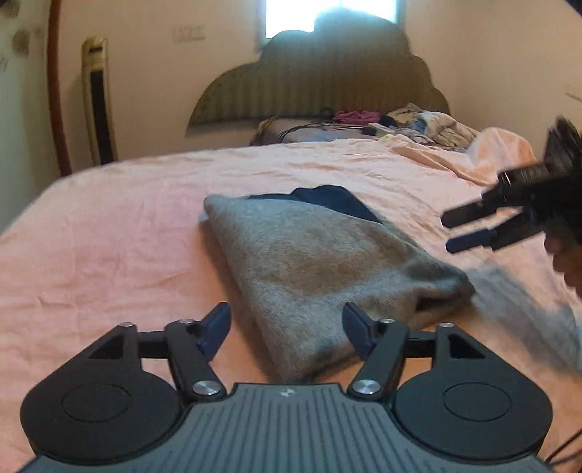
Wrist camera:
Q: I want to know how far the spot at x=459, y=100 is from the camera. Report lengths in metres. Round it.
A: 1.71 m
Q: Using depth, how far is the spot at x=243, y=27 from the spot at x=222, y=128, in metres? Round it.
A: 0.59 m
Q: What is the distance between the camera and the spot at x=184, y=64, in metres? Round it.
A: 1.08 m
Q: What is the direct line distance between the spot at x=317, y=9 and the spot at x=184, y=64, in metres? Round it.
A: 0.87 m
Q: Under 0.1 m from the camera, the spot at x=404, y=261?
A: No
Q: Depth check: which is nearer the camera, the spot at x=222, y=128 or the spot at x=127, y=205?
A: The spot at x=127, y=205
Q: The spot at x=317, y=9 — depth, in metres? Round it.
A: 1.18 m
